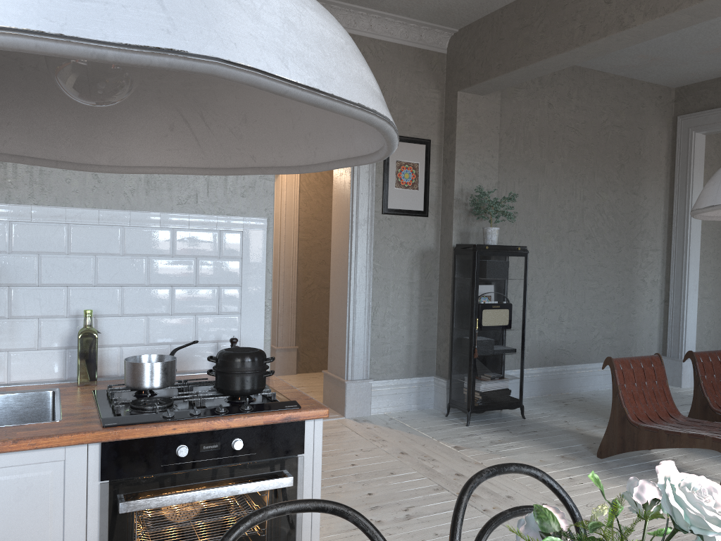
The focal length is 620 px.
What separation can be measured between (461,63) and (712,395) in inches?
129

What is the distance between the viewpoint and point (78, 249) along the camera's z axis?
93.7 inches

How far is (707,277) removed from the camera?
24.2ft

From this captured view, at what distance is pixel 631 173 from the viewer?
6684 mm

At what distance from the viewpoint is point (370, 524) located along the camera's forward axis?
1.19 metres

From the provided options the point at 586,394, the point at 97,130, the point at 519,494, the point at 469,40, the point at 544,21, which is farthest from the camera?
the point at 586,394

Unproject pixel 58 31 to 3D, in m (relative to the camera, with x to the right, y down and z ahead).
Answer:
(-0.11, -0.08, 0.21)

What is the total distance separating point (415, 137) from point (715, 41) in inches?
109

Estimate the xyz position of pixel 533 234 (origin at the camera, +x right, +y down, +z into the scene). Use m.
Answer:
(1.42, -0.35, 6.07)

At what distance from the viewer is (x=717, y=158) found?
24.1 feet

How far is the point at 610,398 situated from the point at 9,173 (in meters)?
5.53

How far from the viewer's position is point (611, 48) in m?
4.14

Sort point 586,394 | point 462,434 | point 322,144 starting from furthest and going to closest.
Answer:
point 586,394
point 462,434
point 322,144

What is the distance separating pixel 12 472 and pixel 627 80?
6.57 metres

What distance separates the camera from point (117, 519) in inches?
71.5

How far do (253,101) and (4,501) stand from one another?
168cm

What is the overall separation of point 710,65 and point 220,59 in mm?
6951

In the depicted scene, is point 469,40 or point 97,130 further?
point 469,40

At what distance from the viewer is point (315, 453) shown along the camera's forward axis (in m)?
2.12

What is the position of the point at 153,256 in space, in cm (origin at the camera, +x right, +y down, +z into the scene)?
(-94, -6, 251)

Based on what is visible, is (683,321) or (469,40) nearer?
(469,40)

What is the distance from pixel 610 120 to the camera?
6.50 metres

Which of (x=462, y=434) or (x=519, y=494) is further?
(x=462, y=434)
